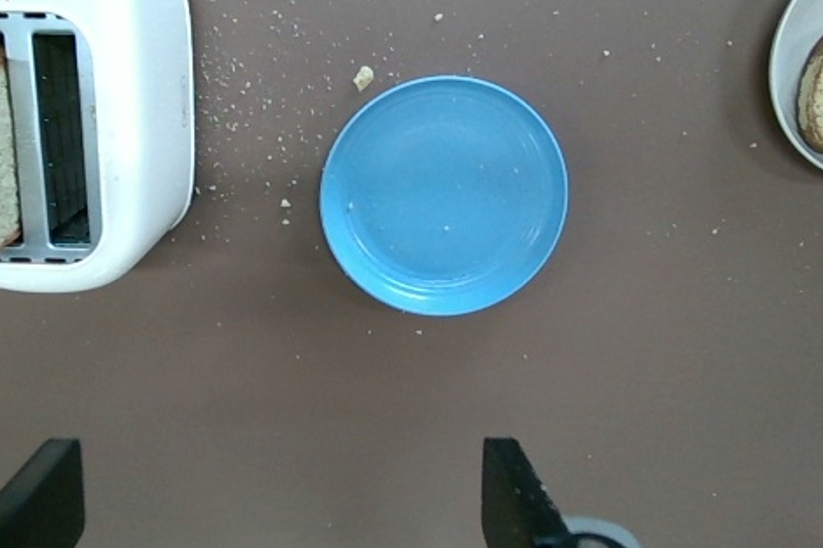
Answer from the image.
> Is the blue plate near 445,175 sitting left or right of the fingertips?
Right, judging by the image.
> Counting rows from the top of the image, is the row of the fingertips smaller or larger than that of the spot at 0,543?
The row number is smaller for the fingertips.
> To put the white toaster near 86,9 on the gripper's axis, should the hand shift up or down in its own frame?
It's up.
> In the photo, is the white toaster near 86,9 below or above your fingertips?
The white toaster near 86,9 appears above the fingertips in the photo.
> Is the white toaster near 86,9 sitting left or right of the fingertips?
Left, judging by the image.
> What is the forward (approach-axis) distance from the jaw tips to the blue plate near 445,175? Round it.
About 39 cm along the axis.
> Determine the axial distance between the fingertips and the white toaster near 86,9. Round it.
It's 23 cm.
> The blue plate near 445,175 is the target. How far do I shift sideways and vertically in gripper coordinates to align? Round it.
The gripper should go 11 cm to the right and 4 cm up.
